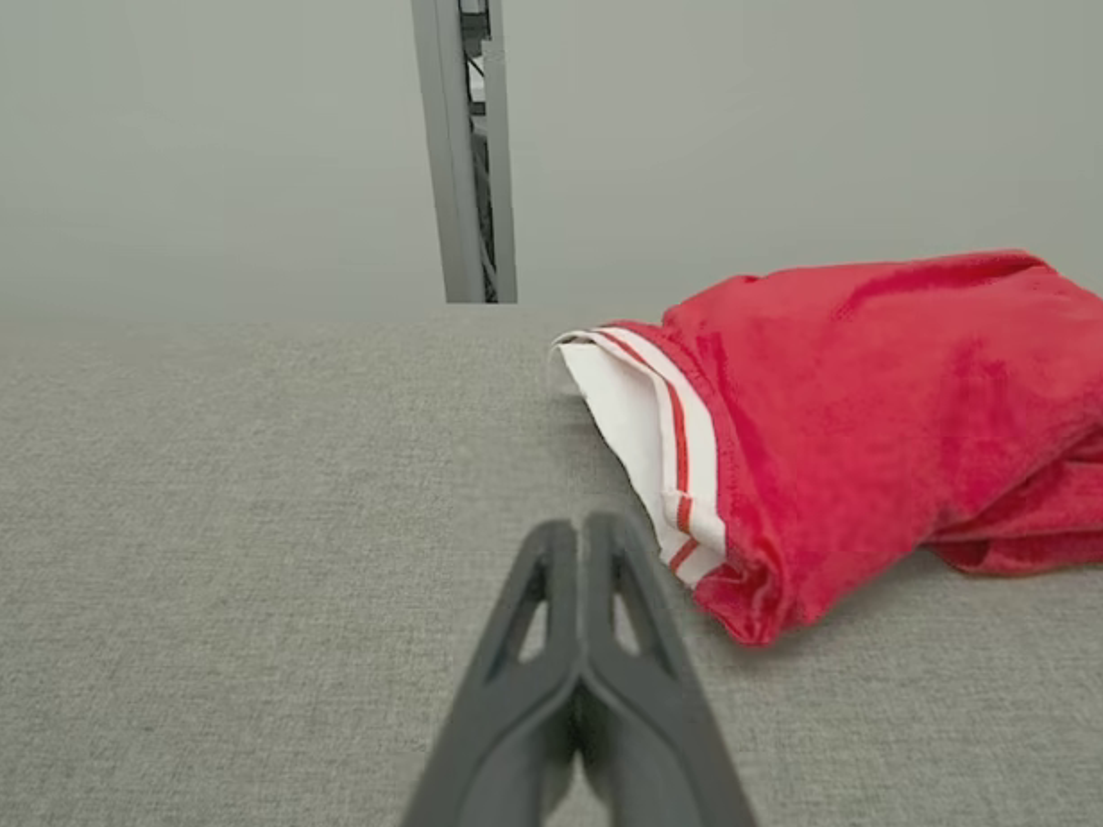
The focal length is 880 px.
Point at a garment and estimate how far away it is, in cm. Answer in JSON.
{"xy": [858, 414], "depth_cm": 26.1}
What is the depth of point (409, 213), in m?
0.61
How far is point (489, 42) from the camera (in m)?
0.56
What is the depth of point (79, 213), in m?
0.61
